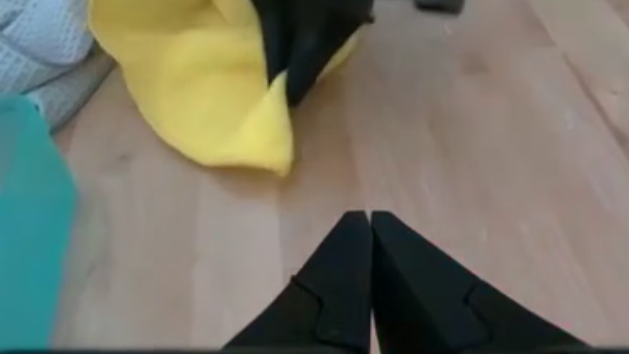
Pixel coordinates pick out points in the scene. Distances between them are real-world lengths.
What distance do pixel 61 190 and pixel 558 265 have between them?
0.275 metres

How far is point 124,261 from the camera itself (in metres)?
0.305

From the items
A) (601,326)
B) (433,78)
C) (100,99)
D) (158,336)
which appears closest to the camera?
(601,326)

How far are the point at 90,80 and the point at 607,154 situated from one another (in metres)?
0.345

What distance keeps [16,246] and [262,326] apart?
249 mm

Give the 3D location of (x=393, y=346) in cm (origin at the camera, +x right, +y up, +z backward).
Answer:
(1.2, -2.6, -8.6)

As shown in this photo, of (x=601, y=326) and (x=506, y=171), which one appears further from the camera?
(x=506, y=171)

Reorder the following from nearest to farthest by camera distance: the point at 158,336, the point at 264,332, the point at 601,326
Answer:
the point at 264,332 < the point at 601,326 < the point at 158,336

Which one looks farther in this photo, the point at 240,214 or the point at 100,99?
the point at 100,99

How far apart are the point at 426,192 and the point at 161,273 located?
149 millimetres

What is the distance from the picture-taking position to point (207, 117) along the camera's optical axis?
13.64 inches

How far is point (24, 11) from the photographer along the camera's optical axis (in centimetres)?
44.4

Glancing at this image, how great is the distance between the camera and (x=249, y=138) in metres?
0.322

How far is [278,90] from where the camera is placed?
323 millimetres

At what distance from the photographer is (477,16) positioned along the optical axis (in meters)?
0.377

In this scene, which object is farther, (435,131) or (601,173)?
(435,131)

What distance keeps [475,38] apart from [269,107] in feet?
0.496

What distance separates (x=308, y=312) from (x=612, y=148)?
27.7 centimetres

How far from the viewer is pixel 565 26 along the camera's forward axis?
354mm

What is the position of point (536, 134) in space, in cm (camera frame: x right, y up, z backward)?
(12.5, 2.4, -30.5)

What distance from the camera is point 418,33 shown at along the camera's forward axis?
378 millimetres

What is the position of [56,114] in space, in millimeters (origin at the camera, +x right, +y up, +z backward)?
(-180, 44, -381)

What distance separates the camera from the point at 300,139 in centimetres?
33.8
